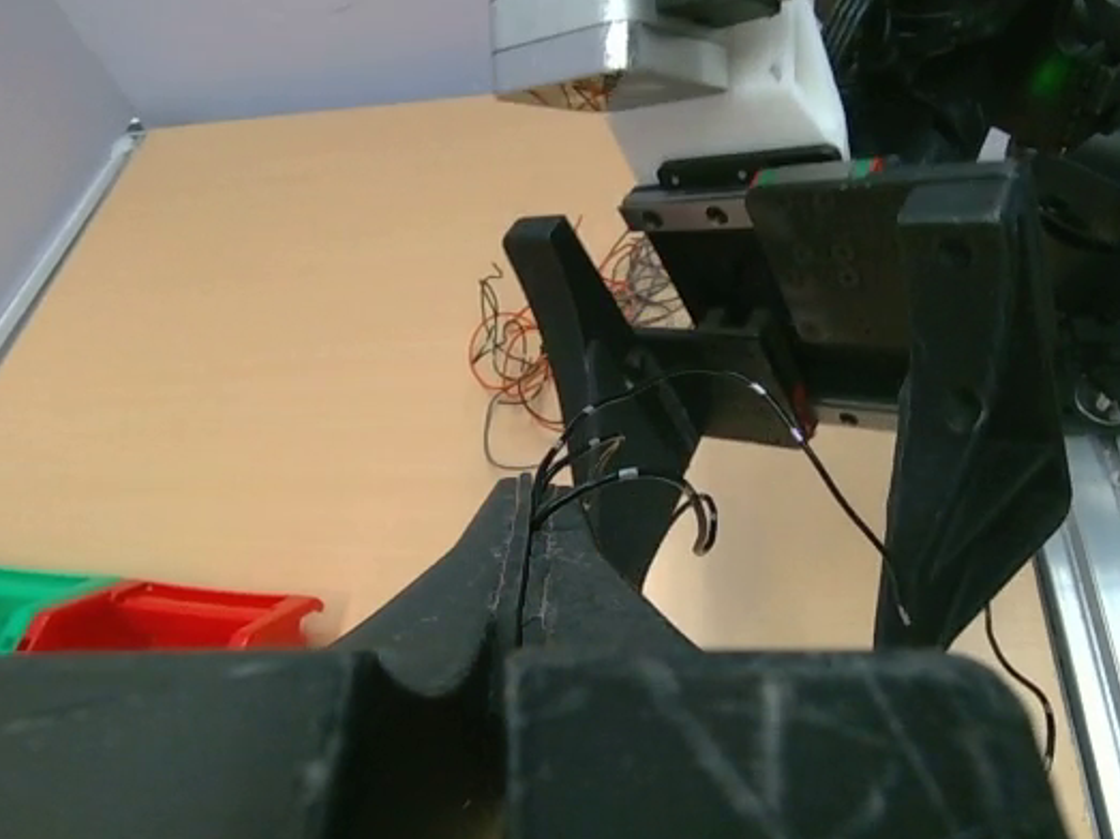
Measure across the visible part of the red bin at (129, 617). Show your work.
Physical size: about 13.0 cm
Edge pixels: (34, 618), (311, 613)
Size in pixels = sqrt((311 - 34)^2 + (618 - 613)^2) = 277 px
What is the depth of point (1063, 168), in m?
0.395
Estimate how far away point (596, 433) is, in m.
0.238
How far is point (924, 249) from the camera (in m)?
0.164
